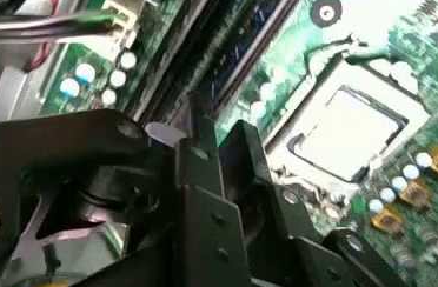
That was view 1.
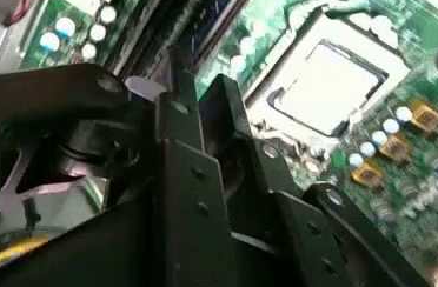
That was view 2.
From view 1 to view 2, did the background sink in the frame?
no
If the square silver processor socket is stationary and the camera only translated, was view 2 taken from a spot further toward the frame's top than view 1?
no
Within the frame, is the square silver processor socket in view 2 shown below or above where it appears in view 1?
above
